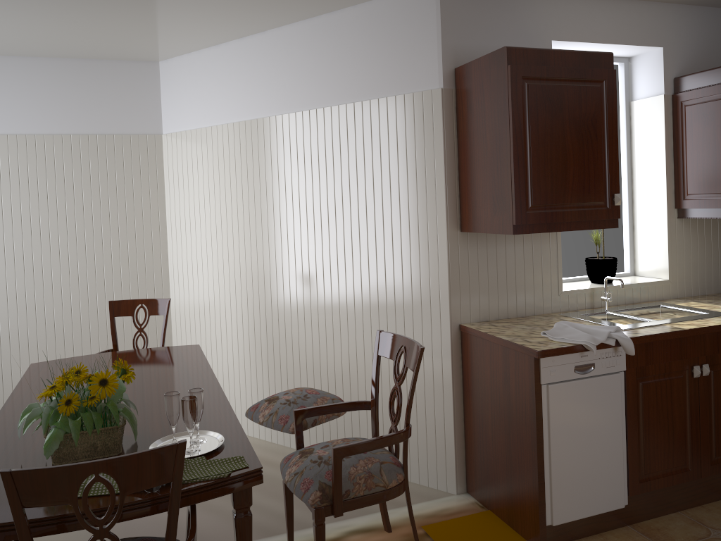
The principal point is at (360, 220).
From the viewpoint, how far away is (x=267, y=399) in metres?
2.67

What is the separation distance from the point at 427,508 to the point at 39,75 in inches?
138

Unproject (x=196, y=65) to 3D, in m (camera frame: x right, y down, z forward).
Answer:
(-1.06, -1.01, 4.04)

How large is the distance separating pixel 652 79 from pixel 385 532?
2.75 m

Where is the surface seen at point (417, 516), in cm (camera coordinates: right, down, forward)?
(26, 133, 280)

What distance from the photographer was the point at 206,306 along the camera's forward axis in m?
4.08

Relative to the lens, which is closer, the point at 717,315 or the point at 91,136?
the point at 717,315

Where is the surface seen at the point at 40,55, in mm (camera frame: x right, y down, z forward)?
(-2049, -1059, 3986)

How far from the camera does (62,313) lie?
13.4 feet

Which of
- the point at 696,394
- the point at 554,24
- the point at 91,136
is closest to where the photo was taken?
the point at 696,394

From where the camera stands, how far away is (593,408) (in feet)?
8.32

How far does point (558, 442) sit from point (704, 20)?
2.54 m

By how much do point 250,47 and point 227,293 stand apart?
1.53m

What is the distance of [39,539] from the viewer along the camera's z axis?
274 centimetres

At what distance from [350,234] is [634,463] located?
1.68 m

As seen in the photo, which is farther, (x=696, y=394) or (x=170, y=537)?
(x=696, y=394)

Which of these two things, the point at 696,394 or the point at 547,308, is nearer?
the point at 696,394

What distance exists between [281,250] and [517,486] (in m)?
1.79

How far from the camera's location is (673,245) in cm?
345

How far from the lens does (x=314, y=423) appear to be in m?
2.55

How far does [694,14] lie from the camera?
3.49m

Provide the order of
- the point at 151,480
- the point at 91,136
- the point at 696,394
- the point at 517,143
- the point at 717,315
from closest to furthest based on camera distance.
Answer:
the point at 151,480 → the point at 517,143 → the point at 696,394 → the point at 717,315 → the point at 91,136

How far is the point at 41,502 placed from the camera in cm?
119
